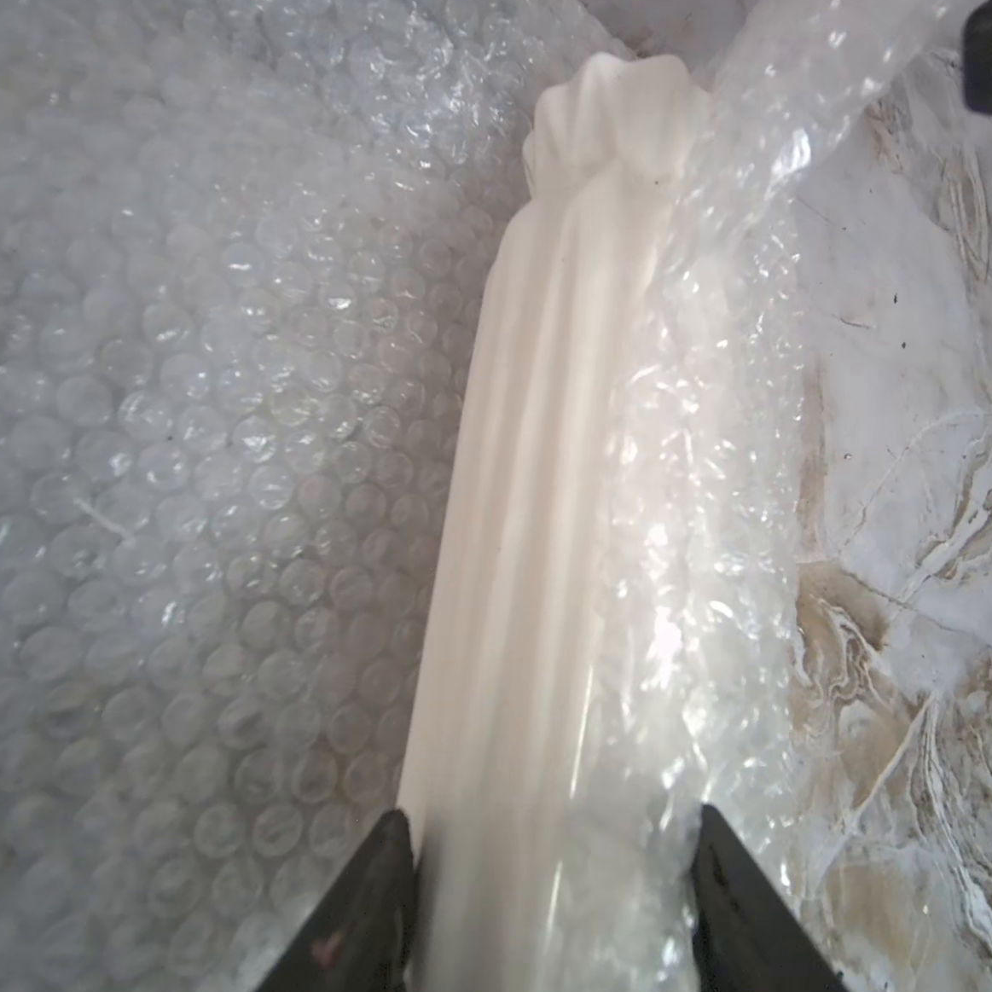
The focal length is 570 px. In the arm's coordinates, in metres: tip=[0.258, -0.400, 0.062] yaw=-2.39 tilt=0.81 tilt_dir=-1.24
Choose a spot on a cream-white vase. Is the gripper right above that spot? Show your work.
Cream-white vase: pixel (544, 513)
Where the gripper would land: (557, 823)
Offset right in the picture ≈ -0.007 m
Offset up in the picture ≈ 0.047 m
Picture right, in the arm's axes = (cos(yaw), sin(yaw)) = (cos(-2.39), sin(-2.39)) = (-0.731, -0.683)
Picture up, in the arm's axes = (-sin(yaw), cos(yaw)) = (0.683, -0.731)
Move = offset right * picture right + offset up * picture up = -0.007 * (-0.731, -0.683) + 0.047 * (0.683, -0.731) = (0.037, -0.030) m
Target = tip + move = (0.258, -0.400) + (0.037, -0.030) = (0.295, -0.430) m
Length of the move = sqrt(0.037^2 + (-0.030)^2) = 0.048 m
Lined up (within 0.02 m)? 0.048 >= 0.02, so no
